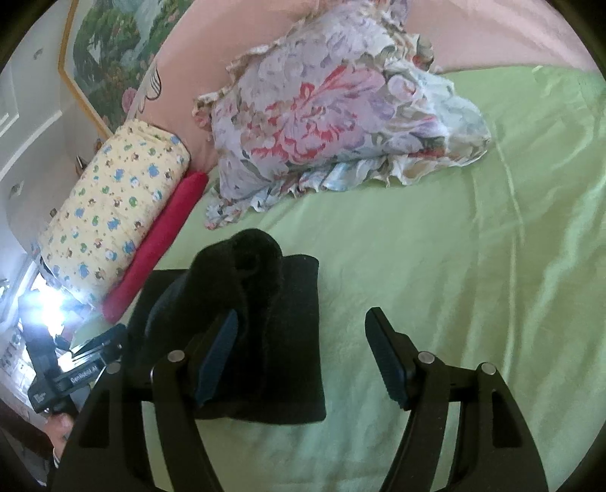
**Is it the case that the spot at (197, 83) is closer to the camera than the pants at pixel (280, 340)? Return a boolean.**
False

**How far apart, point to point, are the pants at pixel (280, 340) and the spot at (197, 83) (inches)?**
19.6 inches

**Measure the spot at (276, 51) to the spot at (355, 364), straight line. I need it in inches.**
14.3 inches

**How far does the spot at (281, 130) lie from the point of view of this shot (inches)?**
10.3 inches

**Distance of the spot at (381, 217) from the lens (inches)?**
7.8 inches

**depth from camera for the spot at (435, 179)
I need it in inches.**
7.2 inches

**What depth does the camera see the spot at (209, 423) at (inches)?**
6.2 inches

